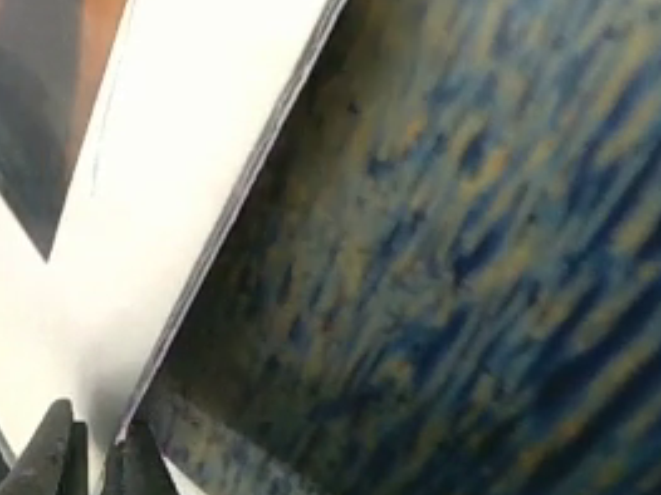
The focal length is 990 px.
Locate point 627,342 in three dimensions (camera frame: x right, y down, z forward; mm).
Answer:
(28, 9, 102)

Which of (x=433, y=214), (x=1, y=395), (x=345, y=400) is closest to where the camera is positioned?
(x=433, y=214)

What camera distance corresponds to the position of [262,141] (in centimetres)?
12.0

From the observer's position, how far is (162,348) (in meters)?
0.16

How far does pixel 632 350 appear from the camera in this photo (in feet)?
0.34

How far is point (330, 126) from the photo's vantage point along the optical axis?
0.11 meters

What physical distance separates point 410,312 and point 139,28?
4.9cm

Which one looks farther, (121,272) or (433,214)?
(121,272)

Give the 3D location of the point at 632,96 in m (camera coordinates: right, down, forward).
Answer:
(0.025, -0.013, 0.090)

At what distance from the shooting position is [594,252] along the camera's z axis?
9.9 cm

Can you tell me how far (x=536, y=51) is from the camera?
9.3 centimetres

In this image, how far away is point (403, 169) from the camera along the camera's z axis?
0.11 m

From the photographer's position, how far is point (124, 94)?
0.435ft

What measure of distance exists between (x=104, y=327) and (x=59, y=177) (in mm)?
27

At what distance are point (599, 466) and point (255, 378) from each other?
2.06 inches

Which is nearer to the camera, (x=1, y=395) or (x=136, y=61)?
(x=136, y=61)

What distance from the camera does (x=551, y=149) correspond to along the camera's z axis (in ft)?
0.32

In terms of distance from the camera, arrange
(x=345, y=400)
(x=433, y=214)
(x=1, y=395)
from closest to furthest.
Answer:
(x=433, y=214) < (x=345, y=400) < (x=1, y=395)

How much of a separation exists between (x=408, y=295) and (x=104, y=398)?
7.8cm

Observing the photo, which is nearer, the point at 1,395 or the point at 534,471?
the point at 534,471

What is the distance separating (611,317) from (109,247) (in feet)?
0.26

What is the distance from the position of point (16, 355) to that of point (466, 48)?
0.427 ft

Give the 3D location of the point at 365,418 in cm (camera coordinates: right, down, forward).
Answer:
(0.4, 2.3, 13.3)
